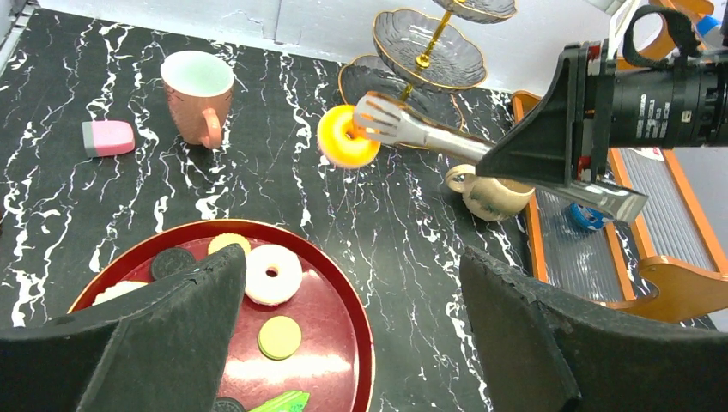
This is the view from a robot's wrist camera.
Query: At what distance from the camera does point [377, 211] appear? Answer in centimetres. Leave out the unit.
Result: 54.9
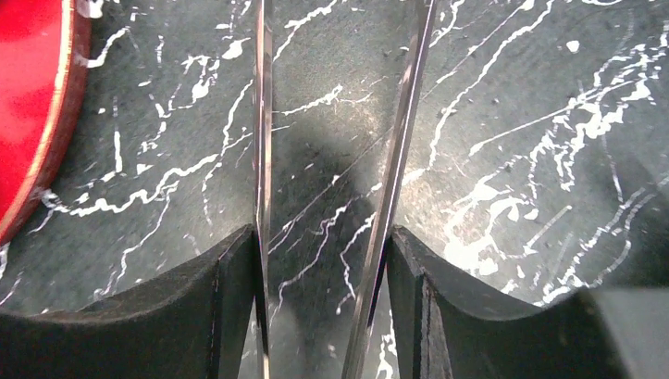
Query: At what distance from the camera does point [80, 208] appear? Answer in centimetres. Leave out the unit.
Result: 17.6
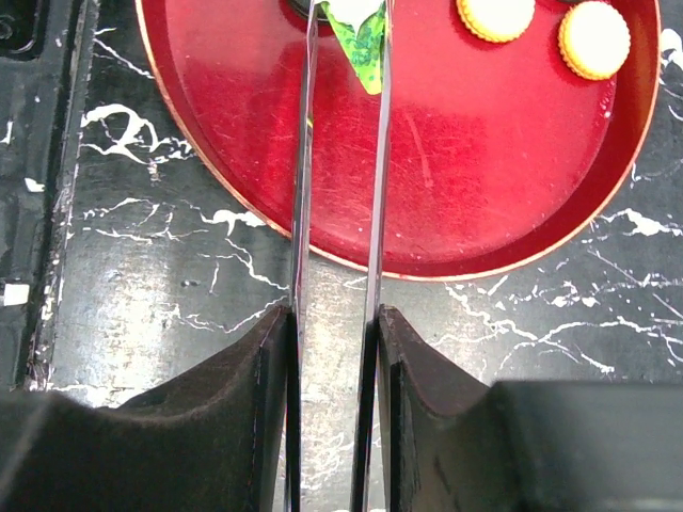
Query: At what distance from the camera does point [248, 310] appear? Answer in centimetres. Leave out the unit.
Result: 24.8
